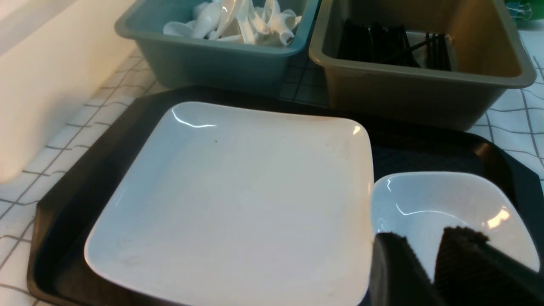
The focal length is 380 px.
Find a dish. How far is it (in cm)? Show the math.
Pixel: (233, 223)
Endpoints: (113, 194), (369, 223)
Size in pixels = √((369 − 113)² + (223 − 194)²) = 258 px
True size ≈ 24.6 cm
Depth = focal length × true size ÷ size in pixels = 380 × 24.6 ÷ 258 = 36.2 cm
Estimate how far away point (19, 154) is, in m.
0.43
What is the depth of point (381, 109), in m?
0.47
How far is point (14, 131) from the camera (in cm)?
41.4
